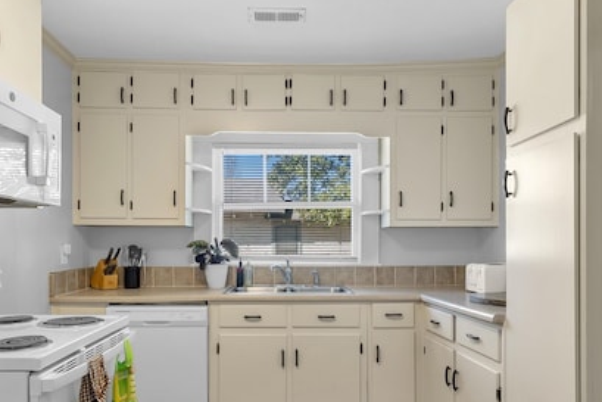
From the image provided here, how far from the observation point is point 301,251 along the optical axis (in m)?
3.89

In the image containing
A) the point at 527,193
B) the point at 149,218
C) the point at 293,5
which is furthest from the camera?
the point at 149,218

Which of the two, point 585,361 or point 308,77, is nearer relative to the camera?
point 585,361

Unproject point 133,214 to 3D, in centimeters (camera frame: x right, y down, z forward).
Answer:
(-117, 10, 352)

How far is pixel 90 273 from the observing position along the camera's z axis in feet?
12.0

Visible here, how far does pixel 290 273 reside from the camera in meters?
3.73

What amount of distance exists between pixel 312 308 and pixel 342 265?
0.68 meters

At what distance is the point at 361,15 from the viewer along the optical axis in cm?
293

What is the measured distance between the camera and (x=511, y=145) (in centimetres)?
215

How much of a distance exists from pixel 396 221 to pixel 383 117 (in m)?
0.74

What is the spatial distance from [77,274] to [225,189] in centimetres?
121

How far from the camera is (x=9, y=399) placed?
53.0 inches

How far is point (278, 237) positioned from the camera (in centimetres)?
389

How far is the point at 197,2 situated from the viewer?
274 centimetres

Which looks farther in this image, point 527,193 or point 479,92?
point 479,92

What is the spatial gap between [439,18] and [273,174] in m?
1.58

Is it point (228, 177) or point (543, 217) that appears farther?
point (228, 177)

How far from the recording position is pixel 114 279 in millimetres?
3503

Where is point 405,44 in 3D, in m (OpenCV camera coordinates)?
(0.66, -0.98, 3.36)

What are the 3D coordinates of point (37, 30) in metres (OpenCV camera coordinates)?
(-1.19, -0.76, 2.32)

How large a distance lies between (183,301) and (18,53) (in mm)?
1637

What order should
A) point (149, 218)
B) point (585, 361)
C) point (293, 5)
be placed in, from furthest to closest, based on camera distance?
point (149, 218) > point (293, 5) > point (585, 361)

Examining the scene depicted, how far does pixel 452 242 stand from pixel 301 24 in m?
1.96
